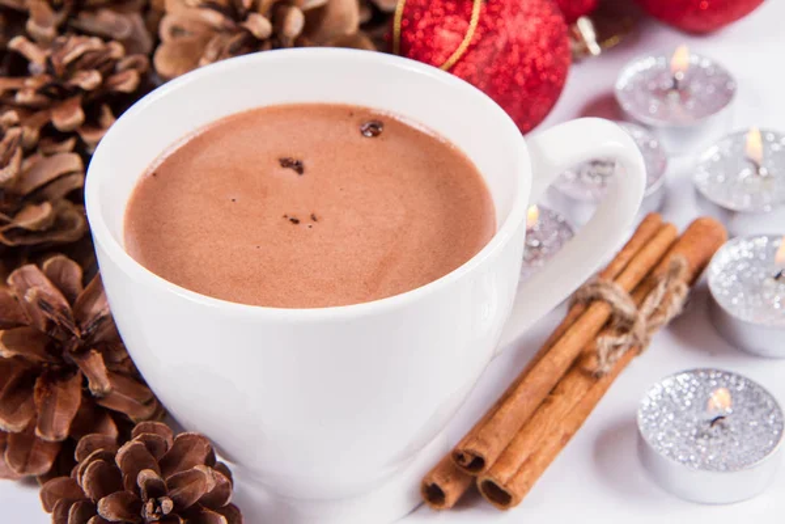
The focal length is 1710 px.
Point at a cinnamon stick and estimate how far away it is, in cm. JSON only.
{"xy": [457, 478], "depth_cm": 38.3}
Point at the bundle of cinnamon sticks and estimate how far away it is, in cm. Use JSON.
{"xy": [573, 366], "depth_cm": 40.8}
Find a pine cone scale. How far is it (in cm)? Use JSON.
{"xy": [56, 404], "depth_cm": 37.3}
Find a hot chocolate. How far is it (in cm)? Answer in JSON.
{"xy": [308, 208], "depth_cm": 36.6}
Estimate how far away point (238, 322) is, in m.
0.324
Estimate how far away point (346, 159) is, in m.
0.382
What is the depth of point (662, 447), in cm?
38.5
